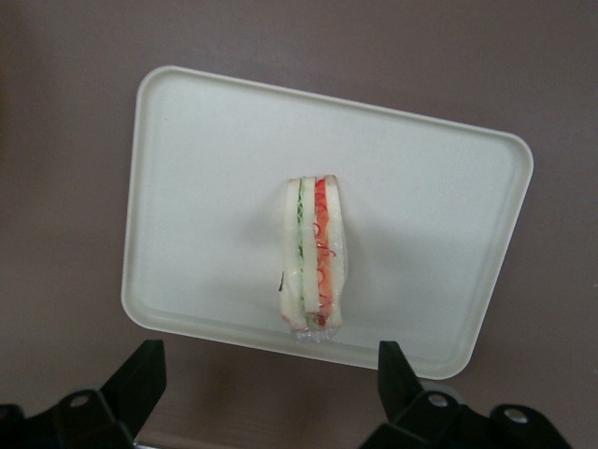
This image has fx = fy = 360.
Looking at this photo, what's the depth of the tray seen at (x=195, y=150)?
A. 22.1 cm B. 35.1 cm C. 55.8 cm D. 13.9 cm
B
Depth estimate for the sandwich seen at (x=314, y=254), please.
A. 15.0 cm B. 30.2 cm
B
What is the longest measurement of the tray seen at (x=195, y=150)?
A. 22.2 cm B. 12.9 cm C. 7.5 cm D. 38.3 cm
D
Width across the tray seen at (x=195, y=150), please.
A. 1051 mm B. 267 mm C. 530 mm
B
